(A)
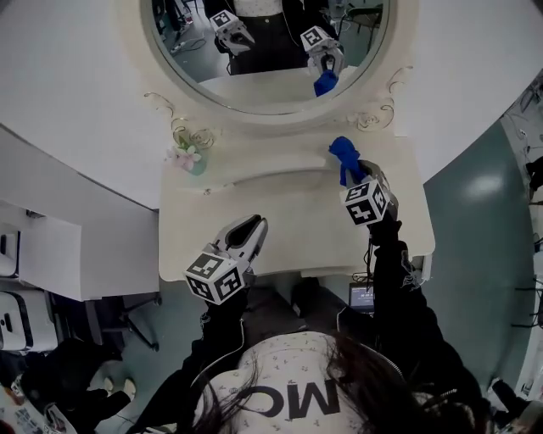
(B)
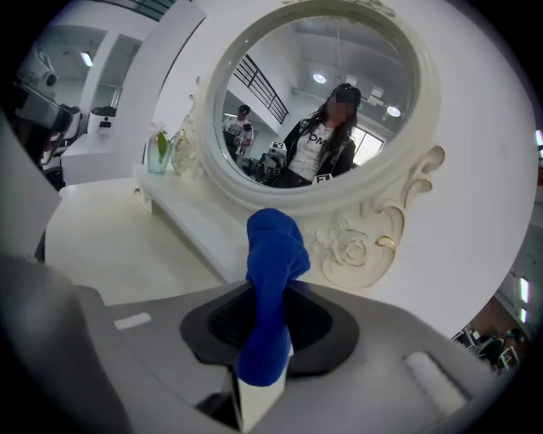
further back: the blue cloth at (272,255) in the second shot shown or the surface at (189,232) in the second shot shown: surface at (189,232) in the second shot shown
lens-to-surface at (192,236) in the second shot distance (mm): 199
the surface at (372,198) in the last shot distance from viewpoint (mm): 163
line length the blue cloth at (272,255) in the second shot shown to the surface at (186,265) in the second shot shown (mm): 238
